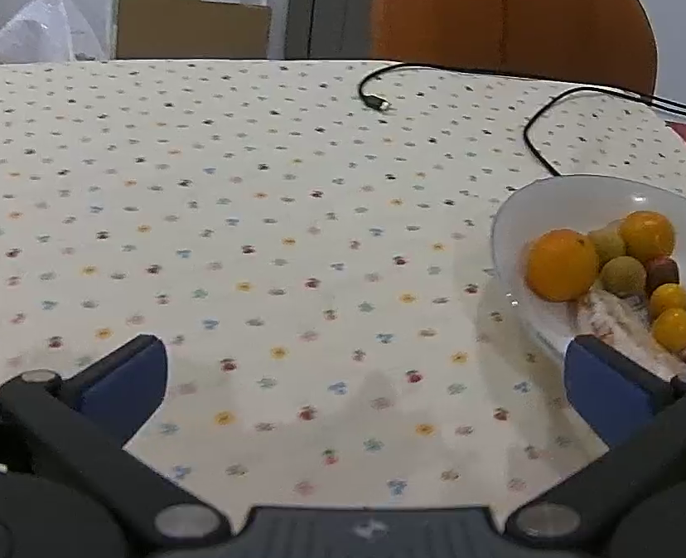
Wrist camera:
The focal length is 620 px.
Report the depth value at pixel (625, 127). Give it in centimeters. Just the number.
54.2
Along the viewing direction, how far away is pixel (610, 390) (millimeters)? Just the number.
117
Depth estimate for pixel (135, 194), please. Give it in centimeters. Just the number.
38.0
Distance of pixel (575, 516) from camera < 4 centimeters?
No
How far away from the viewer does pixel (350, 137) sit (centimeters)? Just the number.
46.2
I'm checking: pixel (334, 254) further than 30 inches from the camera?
No
